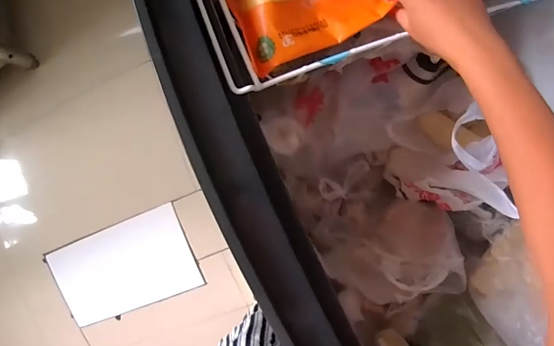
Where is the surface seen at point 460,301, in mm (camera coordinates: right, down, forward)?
(314, 229, 579)

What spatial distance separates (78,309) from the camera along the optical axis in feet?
3.470

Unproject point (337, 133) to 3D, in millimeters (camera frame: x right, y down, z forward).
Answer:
(103, -68, 640)

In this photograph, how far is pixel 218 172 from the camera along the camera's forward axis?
302 millimetres

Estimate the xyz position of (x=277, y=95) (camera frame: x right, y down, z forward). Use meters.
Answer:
(-0.001, -0.105, 0.509)

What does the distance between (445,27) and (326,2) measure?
12.8cm

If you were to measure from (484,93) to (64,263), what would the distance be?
120.4 cm

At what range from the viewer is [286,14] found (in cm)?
34.0

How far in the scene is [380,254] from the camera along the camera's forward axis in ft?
1.877

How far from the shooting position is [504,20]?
0.452 m

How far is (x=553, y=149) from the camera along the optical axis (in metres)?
0.226

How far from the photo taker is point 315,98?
1.790 ft

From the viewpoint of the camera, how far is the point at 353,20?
344 mm

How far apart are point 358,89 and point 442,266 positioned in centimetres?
31.8

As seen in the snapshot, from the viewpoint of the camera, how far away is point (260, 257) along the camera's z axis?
0.306 m
